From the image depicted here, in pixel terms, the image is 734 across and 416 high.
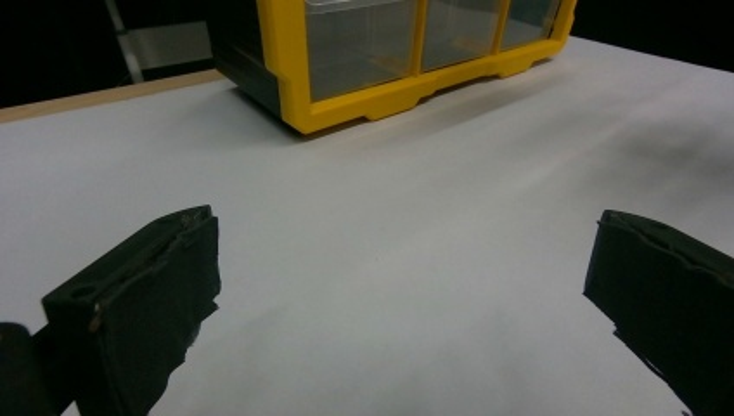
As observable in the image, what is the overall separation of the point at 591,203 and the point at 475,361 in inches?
5.93

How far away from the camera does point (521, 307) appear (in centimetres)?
17.9

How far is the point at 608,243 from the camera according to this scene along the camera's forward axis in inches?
3.23

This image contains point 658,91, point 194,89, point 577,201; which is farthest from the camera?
point 658,91

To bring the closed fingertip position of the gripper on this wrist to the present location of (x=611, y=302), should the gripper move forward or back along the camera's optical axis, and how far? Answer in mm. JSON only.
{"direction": "back", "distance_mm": 31}

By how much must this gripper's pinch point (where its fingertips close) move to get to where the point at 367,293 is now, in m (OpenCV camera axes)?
(-0.009, 0.034, 0.069)

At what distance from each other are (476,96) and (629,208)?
190 mm

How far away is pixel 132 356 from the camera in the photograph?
0.062 meters

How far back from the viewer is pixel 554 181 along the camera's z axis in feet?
0.867

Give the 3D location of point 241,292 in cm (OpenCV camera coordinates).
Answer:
(-6.1, 4.0, 18.1)

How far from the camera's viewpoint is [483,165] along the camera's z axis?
27.8 centimetres

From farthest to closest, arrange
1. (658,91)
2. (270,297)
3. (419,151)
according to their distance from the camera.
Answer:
1. (658,91)
2. (419,151)
3. (270,297)

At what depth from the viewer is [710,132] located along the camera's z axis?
0.334 metres

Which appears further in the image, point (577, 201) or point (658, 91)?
point (658, 91)

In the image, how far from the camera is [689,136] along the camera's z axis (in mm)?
327

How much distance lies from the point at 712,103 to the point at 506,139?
25.8 cm

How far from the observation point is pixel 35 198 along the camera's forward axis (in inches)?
9.11

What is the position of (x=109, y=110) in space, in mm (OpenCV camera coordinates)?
(-228, -87, 331)

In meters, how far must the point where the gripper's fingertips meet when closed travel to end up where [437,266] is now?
0.092

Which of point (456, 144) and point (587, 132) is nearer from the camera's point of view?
point (456, 144)

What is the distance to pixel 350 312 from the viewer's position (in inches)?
6.83

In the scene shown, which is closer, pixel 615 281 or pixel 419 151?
pixel 615 281

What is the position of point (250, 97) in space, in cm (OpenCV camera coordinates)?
(-11.3, -10.6, 36.1)

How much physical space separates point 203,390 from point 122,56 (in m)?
1.775

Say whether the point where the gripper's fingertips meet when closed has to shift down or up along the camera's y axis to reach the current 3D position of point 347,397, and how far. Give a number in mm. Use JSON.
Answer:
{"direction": "down", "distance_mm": 65}

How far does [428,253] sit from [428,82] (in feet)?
0.666

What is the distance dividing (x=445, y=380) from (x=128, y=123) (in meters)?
0.314
